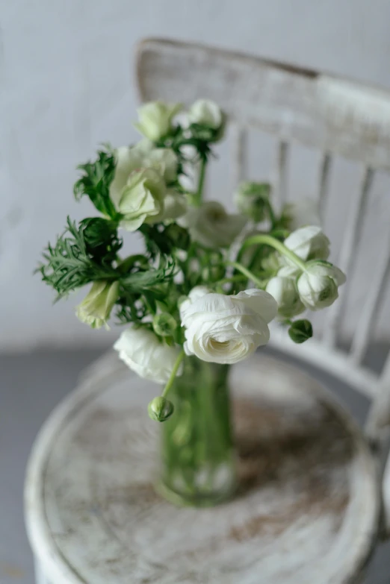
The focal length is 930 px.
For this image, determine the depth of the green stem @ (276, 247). 0.795 meters.
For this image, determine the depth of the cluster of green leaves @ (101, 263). 0.782 meters.
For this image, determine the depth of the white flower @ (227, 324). 0.710 meters.
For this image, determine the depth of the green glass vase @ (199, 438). 0.994 meters.
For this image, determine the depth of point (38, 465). 1.073 meters.
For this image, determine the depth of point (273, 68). 1.024 meters.
